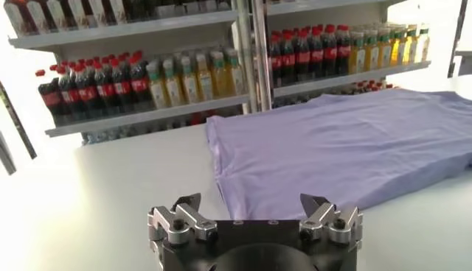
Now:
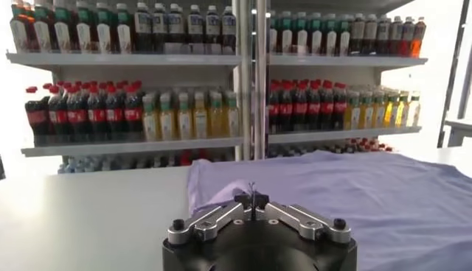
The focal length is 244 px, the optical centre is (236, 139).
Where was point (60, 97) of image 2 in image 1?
[68, 77]
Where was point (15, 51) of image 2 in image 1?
[15, 36]
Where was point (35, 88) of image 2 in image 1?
[43, 71]
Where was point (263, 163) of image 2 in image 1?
[272, 112]
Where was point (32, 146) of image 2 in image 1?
[53, 126]
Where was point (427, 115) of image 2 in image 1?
[436, 48]
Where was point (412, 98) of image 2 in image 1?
[421, 31]
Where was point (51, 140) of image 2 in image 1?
[69, 119]
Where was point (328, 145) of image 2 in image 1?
[334, 92]
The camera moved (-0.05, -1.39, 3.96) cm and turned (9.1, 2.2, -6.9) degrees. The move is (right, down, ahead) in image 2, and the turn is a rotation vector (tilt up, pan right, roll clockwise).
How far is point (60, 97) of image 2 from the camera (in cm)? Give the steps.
Match in image 1: (68, 77)
Lens distortion: small
With the camera's turn undone = (68, 77) rotated by (-9.1, -2.2, 6.9) degrees = (66, 96)
Parallax in x = 66 - 60 = 6 px, too small to triangulate
Depth by eye ≈ 95.9 cm
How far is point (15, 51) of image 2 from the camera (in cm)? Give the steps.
Match in image 1: (15, 36)
Lens distortion: small
With the camera's turn undone = (15, 36) rotated by (-9.1, -2.2, 6.9) degrees = (23, 51)
Parallax in x = 23 - 15 = 8 px, too small to triangulate
Depth by eye ≈ 92.0 cm
